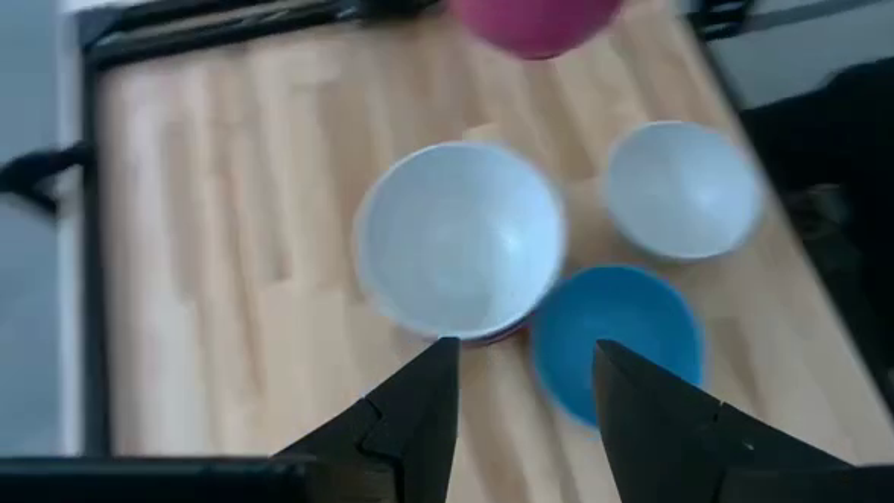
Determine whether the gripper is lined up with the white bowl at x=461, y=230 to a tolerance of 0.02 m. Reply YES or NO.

NO

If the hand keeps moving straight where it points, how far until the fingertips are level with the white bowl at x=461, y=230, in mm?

304 mm

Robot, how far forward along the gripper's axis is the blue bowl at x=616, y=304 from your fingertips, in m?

0.352 m

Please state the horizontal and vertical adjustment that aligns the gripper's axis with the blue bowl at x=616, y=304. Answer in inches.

right: 4.5 in, down: 5.3 in

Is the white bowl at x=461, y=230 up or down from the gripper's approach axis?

down

